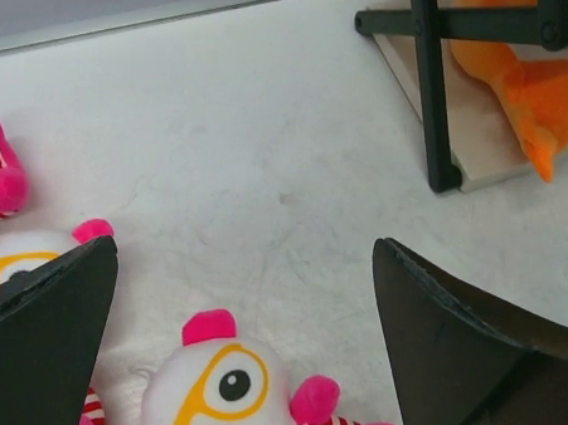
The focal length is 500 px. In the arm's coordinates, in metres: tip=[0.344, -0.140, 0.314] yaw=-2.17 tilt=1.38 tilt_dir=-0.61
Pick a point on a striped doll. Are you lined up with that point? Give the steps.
Striped doll: pixel (224, 424)
Going straight down, the gripper lands at: (243, 364)
Error right in the image ≈ -0.011 m
Error up in the image ≈ -0.039 m
Image right, in the arm's axes = (cos(yaw), sin(yaw)) = (cos(-2.17), sin(-2.17)) = (-0.564, -0.826)
Image up, in the arm's axes = (-sin(yaw), cos(yaw)) = (0.826, -0.564)
Move = error right × image right + error up × image up = -0.011 × (-0.564, -0.826) + (-0.039) × (0.826, -0.564) = (-0.026, 0.031) m
Goal = tip + move = (0.344, -0.140) + (-0.026, 0.031) = (0.318, -0.109) m
Length of the move = √((-0.026)² + 0.031²) = 0.040 m
Lined up (within 0.02 m)? 0.040 ≥ 0.02, so no
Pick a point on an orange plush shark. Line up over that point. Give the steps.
Orange plush shark: pixel (530, 78)
Going straight down, the gripper lands at: (243, 364)
Error right in the image ≈ 0.262 m
Error up in the image ≈ 0.258 m
Image right, in the arm's axes = (cos(yaw), sin(yaw)) = (cos(-2.17), sin(-2.17)) = (-0.564, -0.826)
Image up, in the arm's axes = (-sin(yaw), cos(yaw)) = (0.826, -0.564)
Move = error right × image right + error up × image up = 0.262 × (-0.564, -0.826) + 0.258 × (0.826, -0.564) = (0.065, -0.362) m
Goal = tip + move = (0.344, -0.140) + (0.065, -0.362) = (0.409, -0.502) m
Length of the move = √(0.065² + (-0.362)²) = 0.368 m
Lined up before the move (within 0.02 m)? 0.368 ≥ 0.02, so no
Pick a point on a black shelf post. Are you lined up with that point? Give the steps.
Black shelf post: pixel (563, 22)
Going straight down, the gripper lands at: (243, 364)
Error right in the image ≈ 0.188 m
Error up in the image ≈ 0.177 m
Image right, in the arm's axes = (cos(yaw), sin(yaw)) = (cos(-2.17), sin(-2.17)) = (-0.564, -0.826)
Image up, in the arm's axes = (-sin(yaw), cos(yaw)) = (0.826, -0.564)
Move = error right × image right + error up × image up = 0.188 × (-0.564, -0.826) + 0.177 × (0.826, -0.564) = (0.040, -0.255) m
Goal = tip + move = (0.344, -0.140) + (0.040, -0.255) = (0.384, -0.395) m
Length of the move = √(0.040² + (-0.255)²) = 0.258 m
Lined up (within 0.02 m)? 0.258 ≥ 0.02, so no
